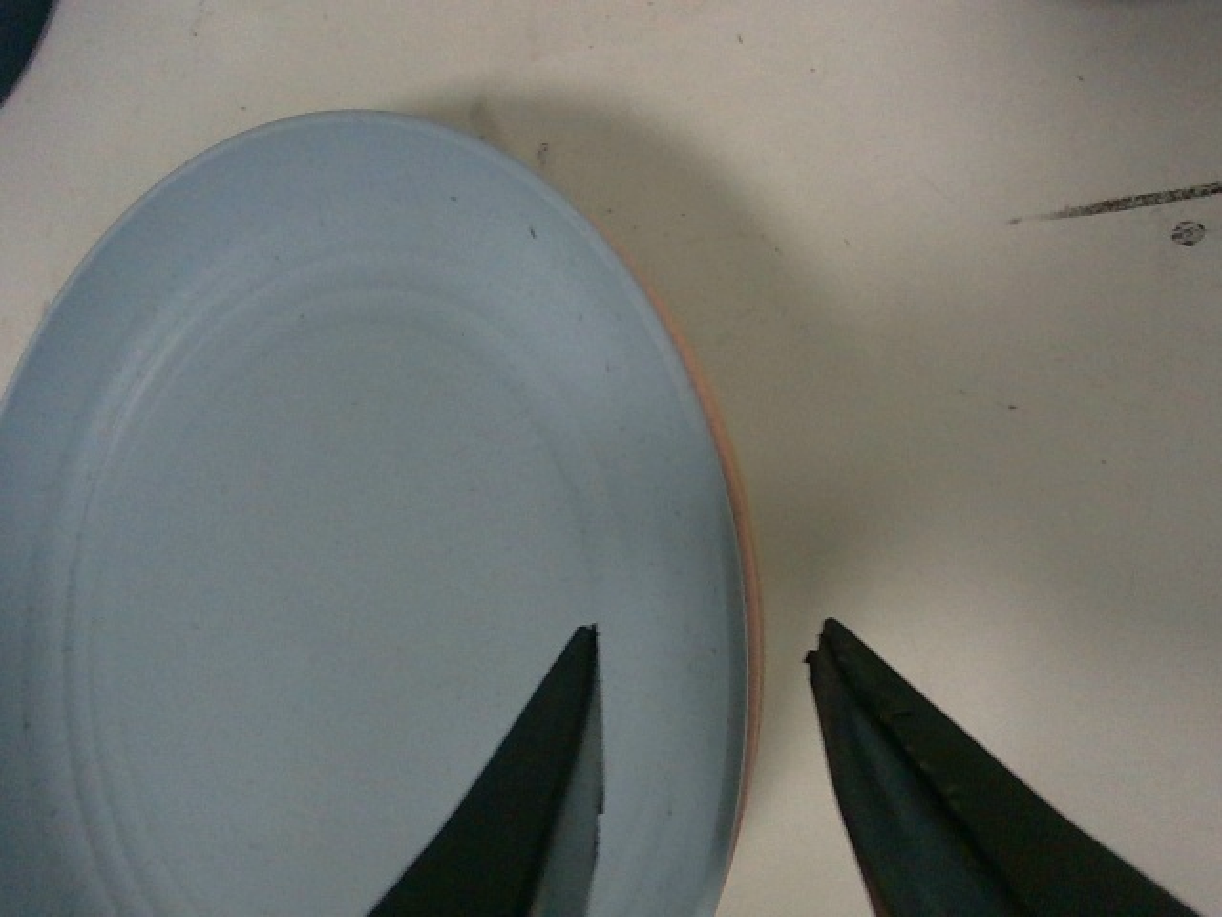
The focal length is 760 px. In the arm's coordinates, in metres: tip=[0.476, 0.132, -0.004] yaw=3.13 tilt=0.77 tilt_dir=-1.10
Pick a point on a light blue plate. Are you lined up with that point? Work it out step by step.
Light blue plate: pixel (354, 430)
Spot straight below the gripper: (769, 617)
Gap right in the image: about -0.102 m
Gap up in the image: about 0.043 m
Image right, in the arm's axes = (cos(yaw), sin(yaw)) = (cos(3.13), sin(3.13)) = (-1.000, 0.012)
Image up, in the arm's axes = (-sin(yaw), cos(yaw)) = (-0.012, -1.000)
Move = gap right * image right + gap up * image up = -0.102 * (-1.000, 0.012) + 0.043 * (-0.012, -1.000) = (0.101, -0.044) m
Target = tip + move = (0.476, 0.132) + (0.101, -0.044) = (0.577, 0.088) m
Length of the move = sqrt(0.101^2 + (-0.044)^2) = 0.110 m
Lined up (within 0.02 m)? 0.110 >= 0.02, so no
